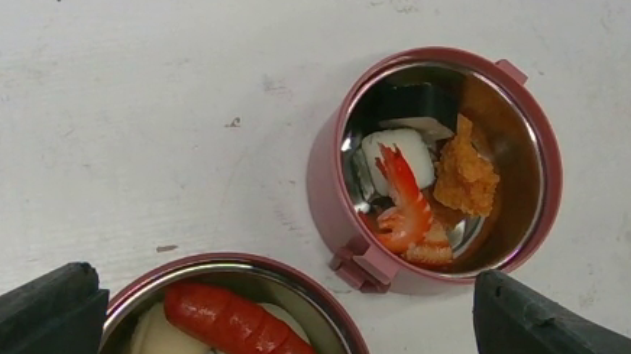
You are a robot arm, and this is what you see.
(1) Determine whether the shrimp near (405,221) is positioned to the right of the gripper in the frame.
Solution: yep
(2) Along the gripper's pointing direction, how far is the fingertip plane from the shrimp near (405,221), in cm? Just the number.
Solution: 15.7
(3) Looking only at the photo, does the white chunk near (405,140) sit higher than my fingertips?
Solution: yep
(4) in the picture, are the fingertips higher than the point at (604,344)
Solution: yep
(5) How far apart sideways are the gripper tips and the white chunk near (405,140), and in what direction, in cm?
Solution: 6.6 right
